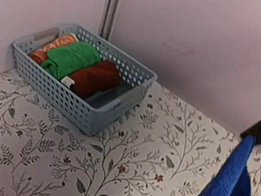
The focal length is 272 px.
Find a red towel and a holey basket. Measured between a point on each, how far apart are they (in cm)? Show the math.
Red towel: at (95, 79), depth ≈ 58.5 cm
Holey basket: at (60, 93), depth ≈ 51.7 cm
Offset in the image plane ≈ 6.7 cm
Depth offset = 58.5 - 51.7 = 6.8 cm
Straight-line distance = sqrt(offset in the image plane^2 + depth offset^2) = sqrt(6.7^2 + 6.8^2) = 9.5 cm
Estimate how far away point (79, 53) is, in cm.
60.9
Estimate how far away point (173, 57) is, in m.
0.766
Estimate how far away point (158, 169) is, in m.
0.542
